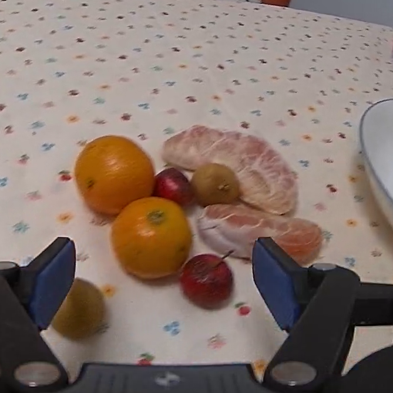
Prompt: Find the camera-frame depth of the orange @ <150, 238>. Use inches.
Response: 7.5 in.

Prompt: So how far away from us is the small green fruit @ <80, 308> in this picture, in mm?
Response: It's roughly 170 mm from the lens.

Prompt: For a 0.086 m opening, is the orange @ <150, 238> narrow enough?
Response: Yes

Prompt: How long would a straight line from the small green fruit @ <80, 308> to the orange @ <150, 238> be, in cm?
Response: Looks like 4.5 cm.

